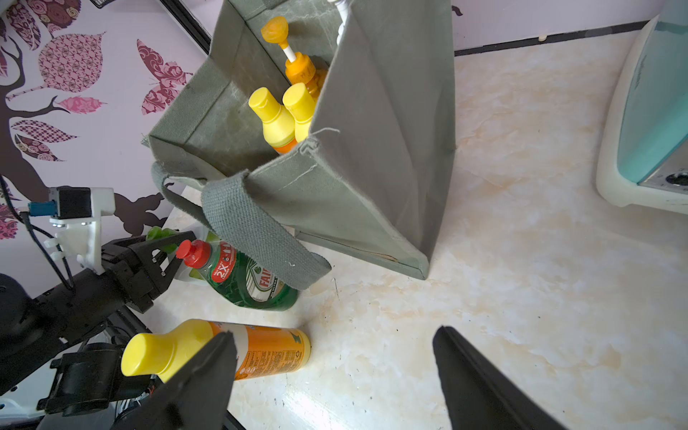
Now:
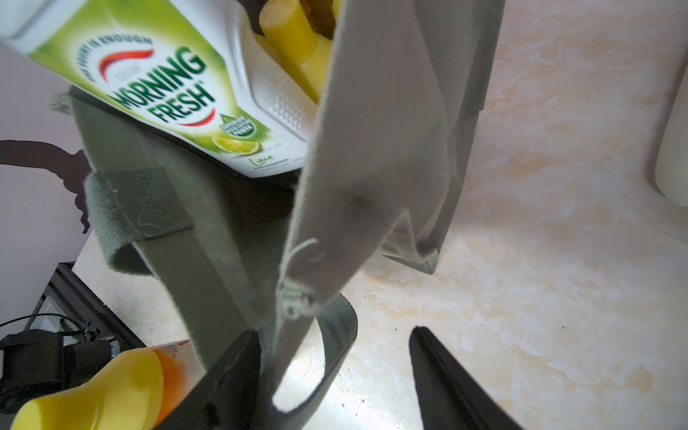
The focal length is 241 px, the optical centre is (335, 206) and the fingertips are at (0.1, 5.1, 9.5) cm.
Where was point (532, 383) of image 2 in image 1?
[518, 369]
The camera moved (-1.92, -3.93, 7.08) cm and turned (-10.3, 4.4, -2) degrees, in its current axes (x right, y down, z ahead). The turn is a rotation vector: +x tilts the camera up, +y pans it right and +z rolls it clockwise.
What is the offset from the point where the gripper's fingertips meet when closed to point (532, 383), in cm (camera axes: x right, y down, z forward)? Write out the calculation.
In image 1: (518, 369)
Lens distortion: small
Corrected for the turn = (518, 369) rotated by (10.3, -4.4, 2) degrees = (471, 311)
Shift in y = 311 - 383 = -72 px
Pixels from centre = 311 - 206 = 105 px
Depth = (focal length * move down - pixels from centre * move ahead) / shift = (241 * (-3.93) - 105 * 7.08) / (-72) = (-947.13 - 743.4) / (-72) = -1690.53 / (-72) = 23.5 cm
Right of the camera ≈ 19.3 cm
Down from the camera ≈ 16.1 cm
Offset = (right, down, depth) - fingertips = (19.3, 16.1, 23.5) - (0.1, 5.1, 9.5) = (19.2, 11.0, 14.0) cm
Would closing now pinch that exact spot? no
